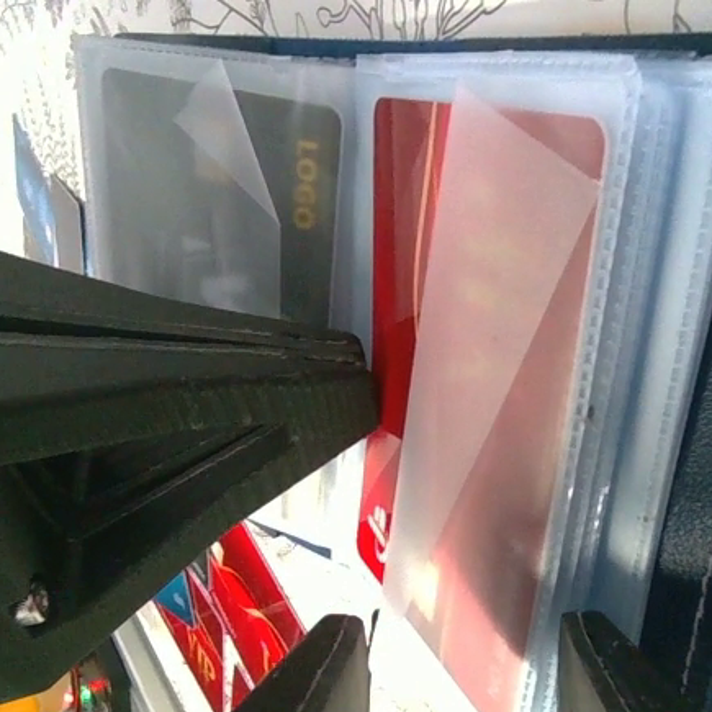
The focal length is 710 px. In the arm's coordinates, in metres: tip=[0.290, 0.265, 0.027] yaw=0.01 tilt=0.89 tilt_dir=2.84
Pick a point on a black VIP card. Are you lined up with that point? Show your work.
Black VIP card: at (182, 213)
Spot straight below the gripper: (504, 633)
Offset right in the image ≈ -0.074 m
Offset up in the image ≈ 0.062 m
Image right, in the arm's axes = (cos(yaw), sin(yaw)) = (cos(0.01), sin(0.01)) = (1.000, 0.010)
Image up, in the arm's axes = (-sin(yaw), cos(yaw)) = (-0.010, 1.000)
Move = offset right × image right + offset up × image up = -0.074 × (1.000, 0.010) + 0.062 × (-0.010, 1.000) = (-0.075, 0.061) m
Goal = tip + move = (0.290, 0.265) + (-0.075, 0.061) = (0.215, 0.326) m
Length of the move = √((-0.075)² + 0.061²) = 0.097 m
Lined up (within 0.02 m)? 0.097 ≥ 0.02, so no
